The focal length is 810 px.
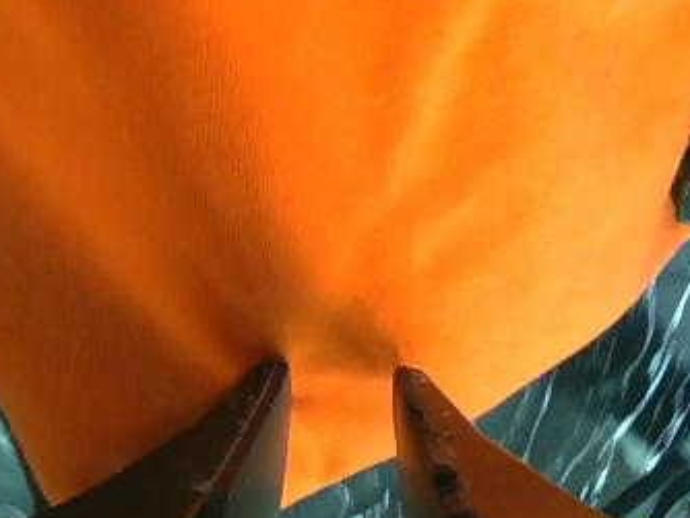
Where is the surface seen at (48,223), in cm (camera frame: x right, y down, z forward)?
(-3.7, -0.4, 10.1)

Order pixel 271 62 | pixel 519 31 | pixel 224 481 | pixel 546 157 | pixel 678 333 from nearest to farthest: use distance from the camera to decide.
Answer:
pixel 224 481 → pixel 271 62 → pixel 519 31 → pixel 546 157 → pixel 678 333

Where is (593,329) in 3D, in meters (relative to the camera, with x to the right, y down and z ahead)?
(0.070, 0.020, 0.226)

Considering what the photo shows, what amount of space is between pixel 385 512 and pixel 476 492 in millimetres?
147

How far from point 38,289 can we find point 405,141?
0.06 m

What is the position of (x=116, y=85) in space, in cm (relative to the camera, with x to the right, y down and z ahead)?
(-2.8, -2.1, 9.8)

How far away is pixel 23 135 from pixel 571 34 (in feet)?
0.32

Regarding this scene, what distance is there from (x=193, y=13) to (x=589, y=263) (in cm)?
12.7

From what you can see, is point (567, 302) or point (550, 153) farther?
point (567, 302)

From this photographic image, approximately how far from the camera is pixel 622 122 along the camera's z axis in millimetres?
168

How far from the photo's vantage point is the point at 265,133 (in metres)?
0.12

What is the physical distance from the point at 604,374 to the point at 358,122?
19.0 cm

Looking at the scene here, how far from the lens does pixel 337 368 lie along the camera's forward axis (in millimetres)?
156

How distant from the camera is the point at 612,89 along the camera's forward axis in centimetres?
16.0

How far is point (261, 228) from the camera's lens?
0.12 metres

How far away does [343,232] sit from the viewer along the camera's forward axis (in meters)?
0.14

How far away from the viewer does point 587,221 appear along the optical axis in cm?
18.1

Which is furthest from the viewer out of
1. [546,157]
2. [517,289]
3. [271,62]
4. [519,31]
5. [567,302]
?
[567,302]

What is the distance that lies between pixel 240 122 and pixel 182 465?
0.05m

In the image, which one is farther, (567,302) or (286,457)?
(567,302)

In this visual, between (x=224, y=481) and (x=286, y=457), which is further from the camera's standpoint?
(x=286, y=457)

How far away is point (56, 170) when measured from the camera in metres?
0.10

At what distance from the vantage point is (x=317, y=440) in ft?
0.54
